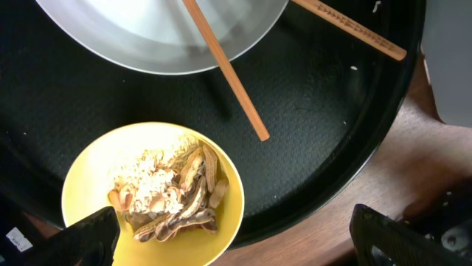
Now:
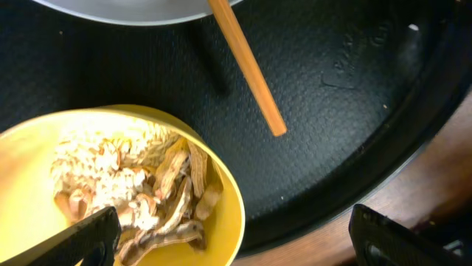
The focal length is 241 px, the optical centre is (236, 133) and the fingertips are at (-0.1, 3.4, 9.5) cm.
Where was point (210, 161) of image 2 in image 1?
[219, 162]
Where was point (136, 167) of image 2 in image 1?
[167, 169]
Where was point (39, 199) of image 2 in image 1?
[97, 195]
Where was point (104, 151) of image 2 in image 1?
[145, 158]
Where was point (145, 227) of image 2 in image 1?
[173, 212]
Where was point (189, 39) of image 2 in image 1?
[204, 83]
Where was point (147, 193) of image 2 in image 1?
[175, 186]
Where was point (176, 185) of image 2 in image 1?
[195, 182]
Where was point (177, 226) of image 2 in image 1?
[196, 213]
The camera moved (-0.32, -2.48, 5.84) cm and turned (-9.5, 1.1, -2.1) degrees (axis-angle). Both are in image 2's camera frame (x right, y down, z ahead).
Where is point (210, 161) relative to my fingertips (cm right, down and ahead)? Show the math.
In image 1: (219, 162)
Lens distortion: small
Without the rotation = (219, 162) rotated by (9.5, -1.1, 2.1) degrees = (214, 121)
Disparity in y = 121 - 161 = -40 px
Pixels from centre = 121 - 133 = -12 px
Depth = (focal length * move down - pixels from centre * move ahead) / disparity = (241 * (-2.48) - (-12) * 5.84) / (-40) = (-597.68 - (-70.08)) / (-40) = -527.6 / (-40) = 13.2 cm
Right of the camera = (x - centre x) * depth / focal length = (210 - 236) * 13.2 / 241 = -1.4 cm
Down from the camera = (y - centre y) * depth / focal length = (161 - 133) * 13.2 / 241 = 1.5 cm
From the fingertips = (right, down, depth) - fingertips = (-1.4, 1.5, 13.2) - (-0.1, 3.4, 9.5) = (-1.3, -1.9, 3.7) cm
Would closing now pinch that exact spot? no
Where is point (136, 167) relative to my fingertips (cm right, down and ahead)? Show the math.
In image 1: (167, 169)
Lens distortion: small
Without the rotation = (167, 169) rotated by (9.5, -1.1, 2.1) degrees = (162, 126)
Disparity in y = 126 - 167 = -41 px
Pixels from centre = 126 - 133 = -7 px
Depth = (focal length * move down - pixels from centre * move ahead) / disparity = (241 * (-2.48) - (-7) * 5.84) / (-41) = (-597.68 - (-40.88)) / (-41) = -556.8 / (-41) = 13.6 cm
Right of the camera = (x - centre x) * depth / focal length = (136 - 236) * 13.6 / 241 = -5.6 cm
Down from the camera = (y - centre y) * depth / focal length = (167 - 133) * 13.6 / 241 = 1.9 cm
From the fingertips = (right, down, depth) - fingertips = (-5.6, 1.9, 13.6) - (-0.1, 3.4, 9.5) = (-5.5, -1.5, 4.1) cm
Would closing now pinch that exact spot? no
